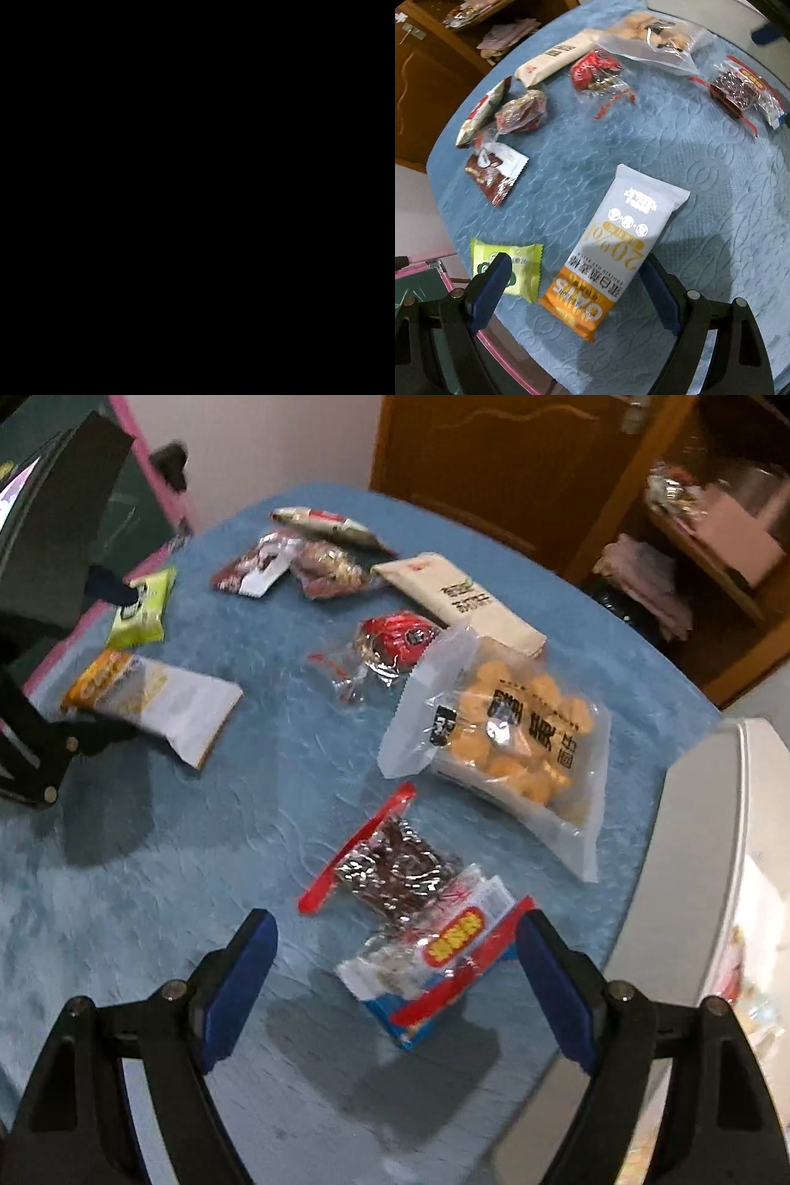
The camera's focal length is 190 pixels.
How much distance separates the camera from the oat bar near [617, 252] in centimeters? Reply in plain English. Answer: The distance between the lens and the oat bar near [617, 252] is 12 cm.
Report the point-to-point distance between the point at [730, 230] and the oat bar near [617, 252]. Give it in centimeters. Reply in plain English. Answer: The Euclidean distance from the point at [730, 230] to the oat bar near [617, 252] measures 10 cm.
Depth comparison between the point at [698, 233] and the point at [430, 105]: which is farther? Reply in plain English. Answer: Seen from the camera, of the point at [698, 233] and the point at [430, 105] the further one is the point at [430, 105].
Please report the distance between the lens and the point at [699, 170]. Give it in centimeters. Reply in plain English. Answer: Along the camera's viewing axis, the point at [699, 170] is 14 cm out.
